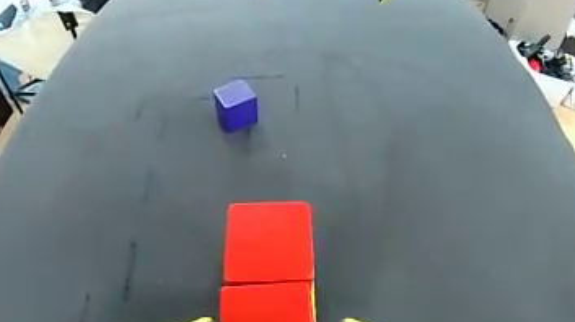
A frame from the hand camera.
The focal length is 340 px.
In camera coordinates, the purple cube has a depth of two hundred ninety millimetres.
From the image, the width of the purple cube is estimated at thirty-six millimetres.
